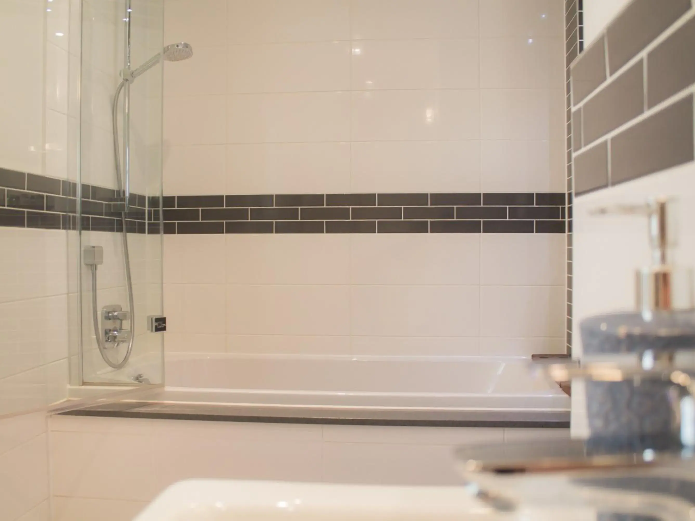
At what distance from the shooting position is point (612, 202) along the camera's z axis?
473mm

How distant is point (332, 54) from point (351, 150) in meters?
0.44

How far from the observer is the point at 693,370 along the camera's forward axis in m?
0.28

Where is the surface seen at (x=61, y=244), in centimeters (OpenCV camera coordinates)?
(-95, -5, 164)

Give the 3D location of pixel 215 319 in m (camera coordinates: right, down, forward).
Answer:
(-0.61, 0.27, 2.29)

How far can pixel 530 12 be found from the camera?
2166mm

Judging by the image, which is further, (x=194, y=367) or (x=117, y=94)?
(x=194, y=367)

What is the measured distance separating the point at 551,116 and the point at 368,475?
1.66 meters

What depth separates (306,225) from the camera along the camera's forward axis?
2.25 m

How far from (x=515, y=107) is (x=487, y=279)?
756 mm

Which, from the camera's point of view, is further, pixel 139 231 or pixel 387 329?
pixel 387 329

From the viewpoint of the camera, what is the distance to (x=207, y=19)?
7.44ft

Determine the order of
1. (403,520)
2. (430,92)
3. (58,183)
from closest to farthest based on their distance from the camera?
1. (403,520)
2. (58,183)
3. (430,92)

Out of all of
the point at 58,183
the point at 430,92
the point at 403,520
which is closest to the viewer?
the point at 403,520

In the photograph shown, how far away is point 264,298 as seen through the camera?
2274 millimetres

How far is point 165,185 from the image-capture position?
2.32 m

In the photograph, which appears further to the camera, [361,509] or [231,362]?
[231,362]

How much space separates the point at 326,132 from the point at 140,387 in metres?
1.30

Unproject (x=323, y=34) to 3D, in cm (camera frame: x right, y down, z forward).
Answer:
(-11, -101, 223)

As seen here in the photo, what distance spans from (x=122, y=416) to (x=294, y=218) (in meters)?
1.09

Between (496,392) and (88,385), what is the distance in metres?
1.53

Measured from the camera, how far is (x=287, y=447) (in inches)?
58.3

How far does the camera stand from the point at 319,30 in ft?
7.30
